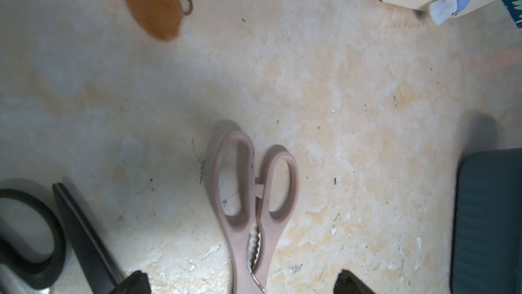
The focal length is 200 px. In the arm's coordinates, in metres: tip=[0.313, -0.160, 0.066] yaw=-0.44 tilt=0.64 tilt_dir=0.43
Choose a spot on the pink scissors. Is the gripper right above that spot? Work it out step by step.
Pink scissors: at (256, 204)
Where the gripper would land: (215, 243)
Error right in the image ≈ 0.032 m
Error up in the image ≈ 0.024 m
Image right, in the arm's axes = (cos(yaw), sin(yaw)) = (cos(-0.44), sin(-0.44)) = (0.905, -0.426)
Image up, in the arm's axes = (-sin(yaw), cos(yaw)) = (0.426, 0.905)
Move = error right × image right + error up × image up = 0.032 × (0.905, -0.426) + 0.024 × (0.426, 0.905) = (0.039, 0.008) m
Target = tip + move = (0.313, -0.160) + (0.039, 0.008) = (0.352, -0.152) m
Length of the move = √(0.039² + 0.008²) = 0.040 m
Lined up (within 0.02 m)? 0.040 ≥ 0.02, so no
